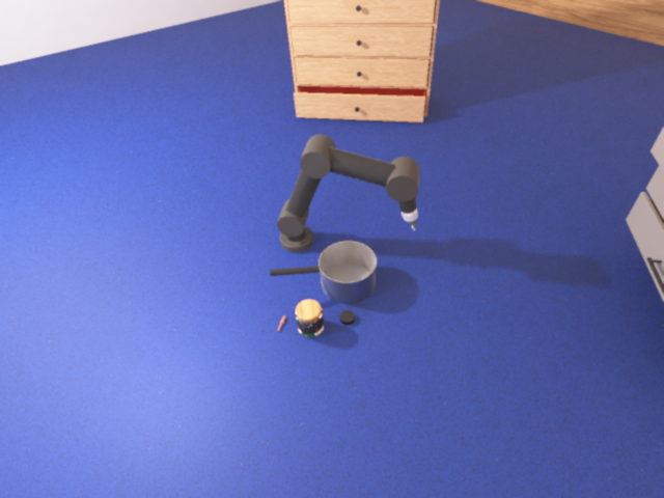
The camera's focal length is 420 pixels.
Compute the norm of the vector from pixel <636, 292> to the jar located at <309, 319>. Report lengths in metres. 1.11
Find the depth of the pot located at <342, 269>. Report lengths in metres. 1.56
How much farther from the camera is pixel <357, 221> than pixel <281, 270>? Report lengths in metres. 0.37
What's the distance from my viewpoint to the jar located at <309, 319>? Report lengths in metres. 1.29
How far away does pixel <227, 291> sit from the point where this was shot? Report lengths in metres. 1.52
